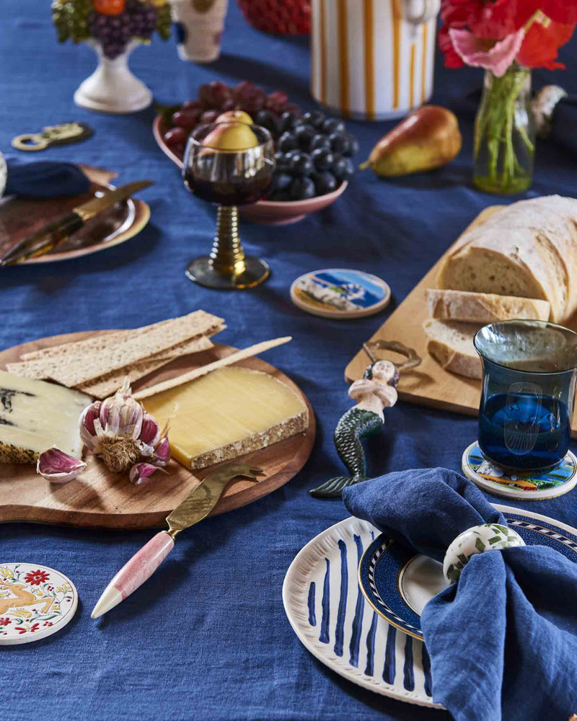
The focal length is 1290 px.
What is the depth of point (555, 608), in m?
0.886
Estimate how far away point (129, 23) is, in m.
1.698
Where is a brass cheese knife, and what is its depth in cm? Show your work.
Position in the image: (166, 538)
Opposite edges: (91, 616), (240, 463)
Apparent span = √((240 - 91)² + (616 - 463)²) = 214 px
True span ≈ 15.9 cm
Depth = focal length × true span / apparent span = 1290 × 15.9 / 214 = 95.8 cm
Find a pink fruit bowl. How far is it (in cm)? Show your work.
Position in the image: (262, 206)
Opposite edges: (152, 131), (314, 212)
Apparent span = √((314 - 152)² + (212 - 131)²) = 181 px
True span ≈ 20.5 cm
Depth = focal length × true span / apparent span = 1290 × 20.5 / 181 = 146.1 cm
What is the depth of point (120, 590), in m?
0.924
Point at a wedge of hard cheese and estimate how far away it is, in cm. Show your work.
Position in the image: (227, 415)
Opposite edges: (159, 422), (305, 405)
Apparent span = √((305 - 159)² + (422 - 405)²) = 147 px
True span ≈ 12.4 cm
Depth = focal length × true span / apparent span = 1290 × 12.4 / 147 = 108.8 cm
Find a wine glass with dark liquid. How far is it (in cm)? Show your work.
Position in the image: (228, 187)
Opposite edges: (227, 287), (230, 122)
Apparent span = √((230 - 227)² + (287 - 122)²) = 165 px
True span ≈ 16.7 cm
Depth = focal length × true span / apparent span = 1290 × 16.7 / 165 = 130.6 cm
